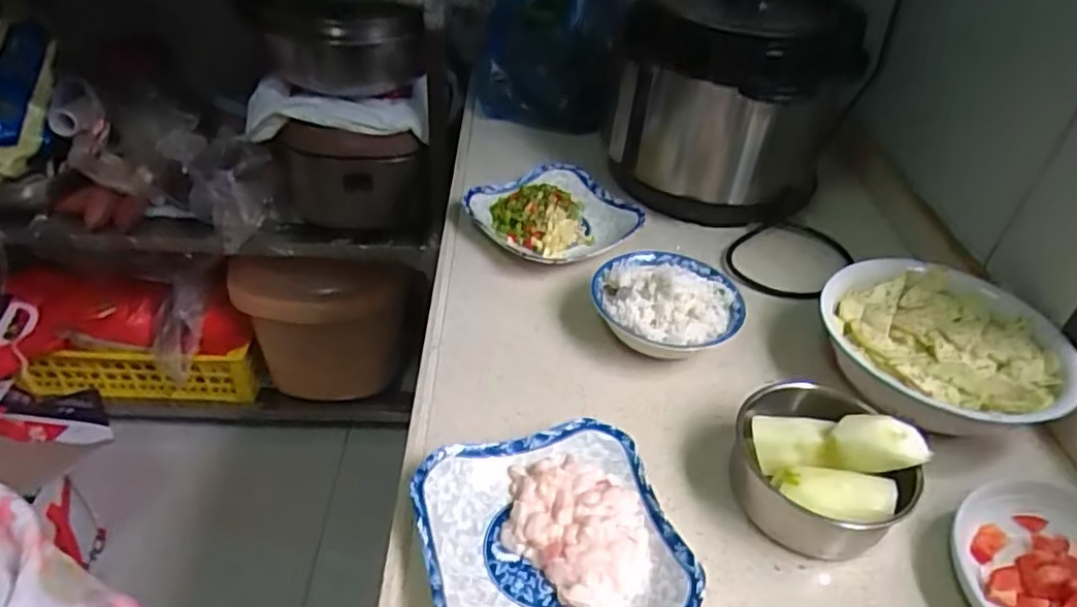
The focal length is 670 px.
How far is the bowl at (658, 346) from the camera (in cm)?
67.9
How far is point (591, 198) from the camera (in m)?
0.808
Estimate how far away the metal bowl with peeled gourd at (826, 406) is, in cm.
52.9
